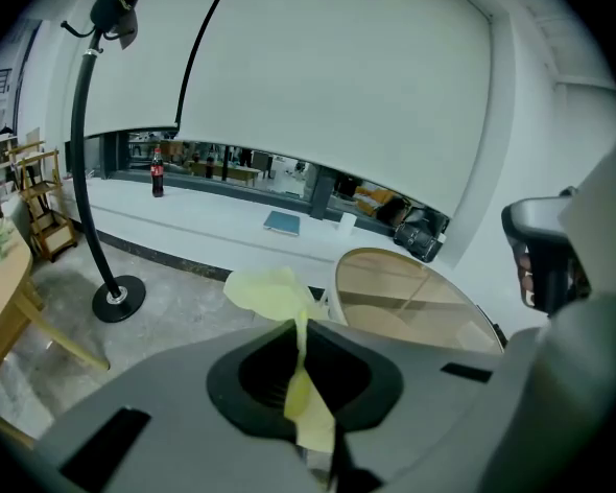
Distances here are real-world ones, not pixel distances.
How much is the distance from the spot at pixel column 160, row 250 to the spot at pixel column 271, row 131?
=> 85.7 centimetres
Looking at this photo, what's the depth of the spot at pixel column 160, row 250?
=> 67.1 centimetres
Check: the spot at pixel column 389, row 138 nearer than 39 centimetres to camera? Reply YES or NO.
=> NO
